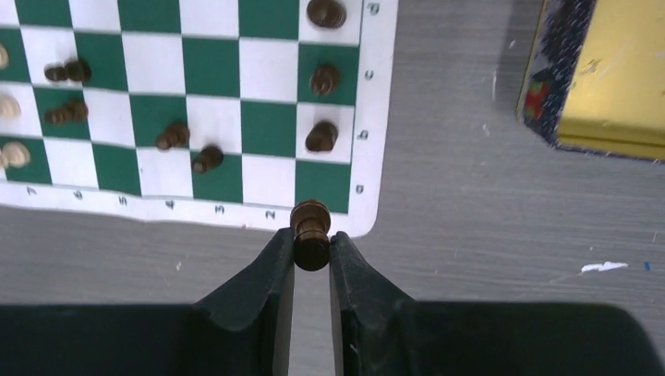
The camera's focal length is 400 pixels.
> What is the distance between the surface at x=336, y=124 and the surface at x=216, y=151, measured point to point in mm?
82
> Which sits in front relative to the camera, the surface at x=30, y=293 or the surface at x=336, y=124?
surface at x=336, y=124
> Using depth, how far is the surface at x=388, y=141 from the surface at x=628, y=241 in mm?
175
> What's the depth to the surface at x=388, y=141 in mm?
259
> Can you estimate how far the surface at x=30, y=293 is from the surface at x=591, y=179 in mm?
441
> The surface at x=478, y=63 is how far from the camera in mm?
239
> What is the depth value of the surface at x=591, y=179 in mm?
258
